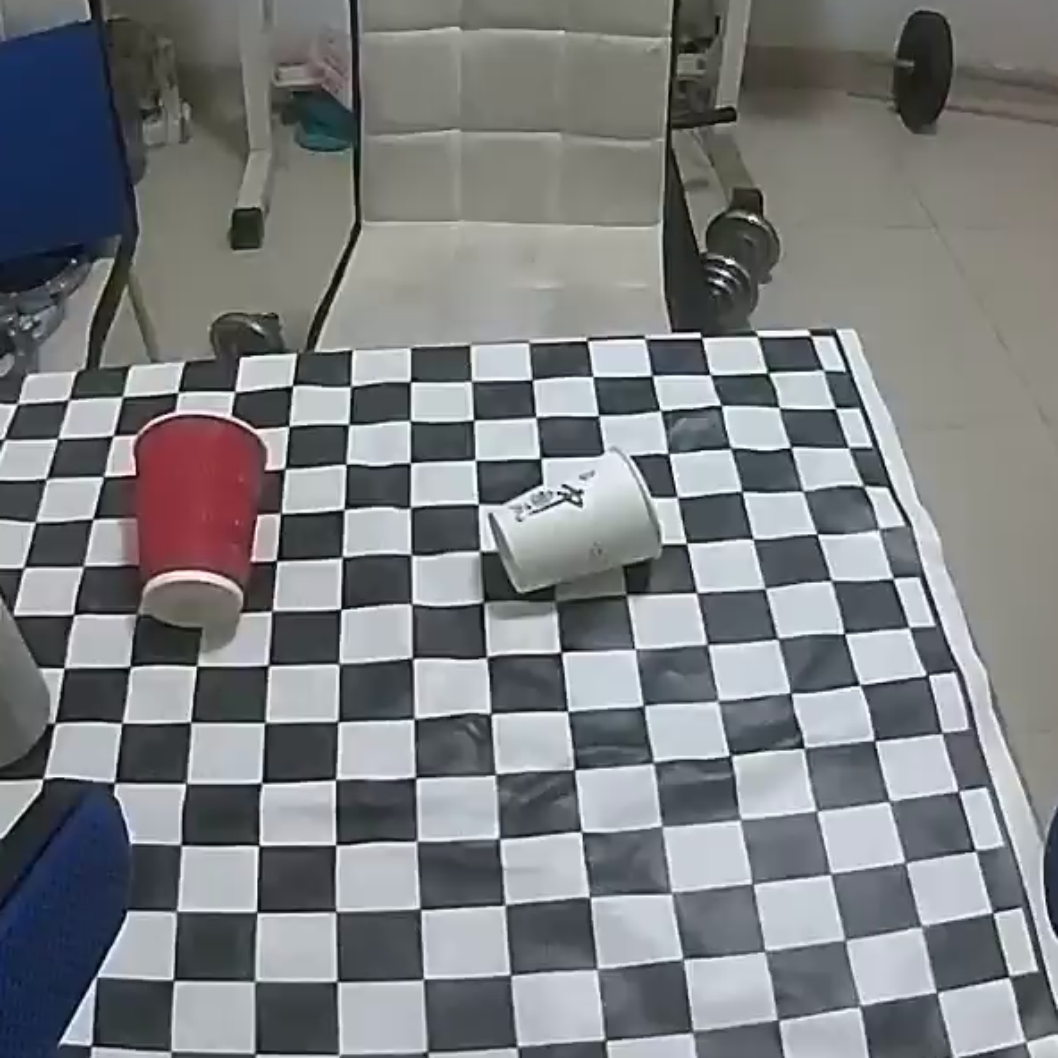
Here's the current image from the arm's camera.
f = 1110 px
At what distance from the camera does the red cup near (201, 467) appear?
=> 68.6 centimetres
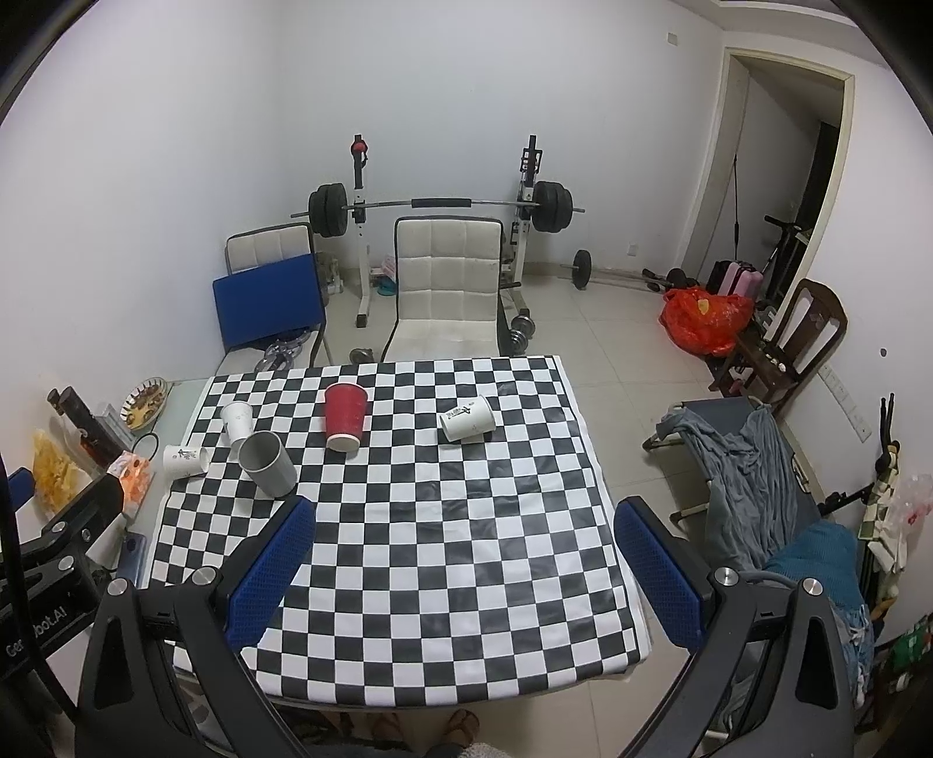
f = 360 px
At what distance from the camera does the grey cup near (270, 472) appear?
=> 55.9 centimetres
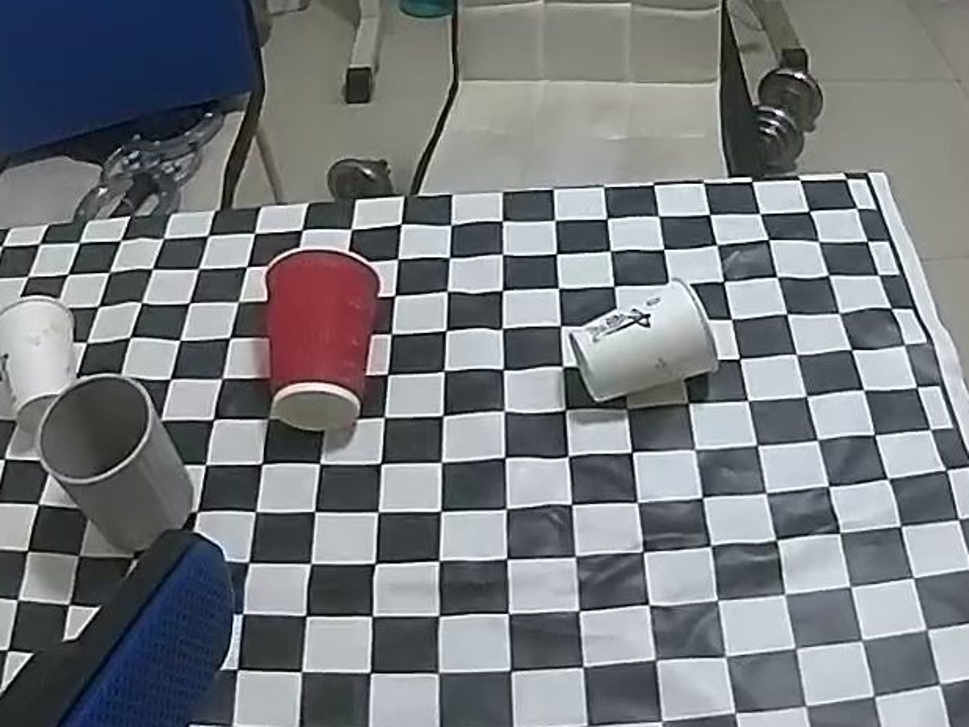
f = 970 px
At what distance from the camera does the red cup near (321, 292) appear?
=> 71.1 centimetres
